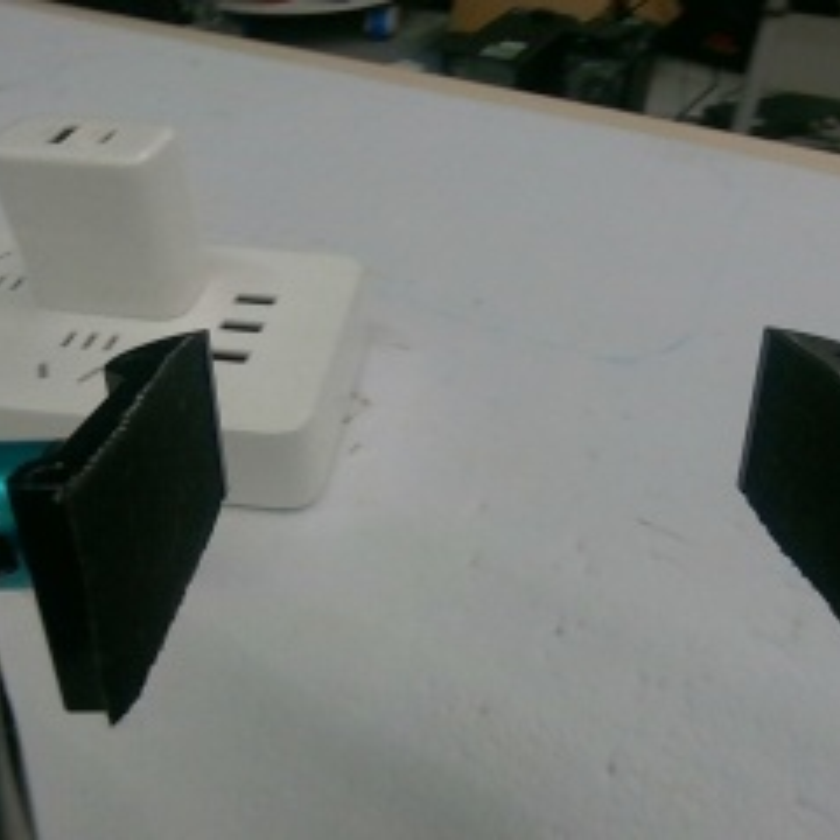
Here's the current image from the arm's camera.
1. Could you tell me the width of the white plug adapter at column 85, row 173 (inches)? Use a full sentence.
The breadth of the white plug adapter at column 85, row 173 is about 2 inches.
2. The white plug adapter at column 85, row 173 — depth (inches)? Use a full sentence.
In this image, the depth of the white plug adapter at column 85, row 173 is roughly 8 inches.
